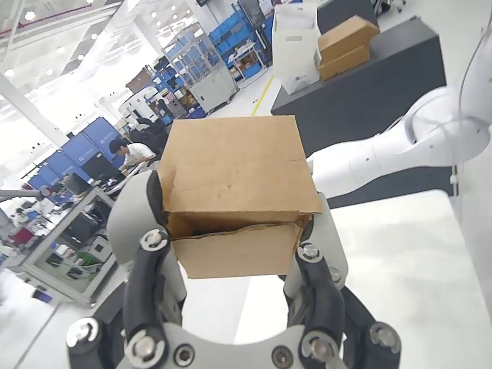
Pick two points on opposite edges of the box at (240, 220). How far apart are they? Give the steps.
Actual size ≈ 9.8 cm
Opposite edges: (235, 117), (244, 276)
Apparent size = √((244 - 235)² + (276 - 117)²) = 159 px
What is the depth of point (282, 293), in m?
0.708
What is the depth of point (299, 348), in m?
0.061
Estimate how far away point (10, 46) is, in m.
5.336
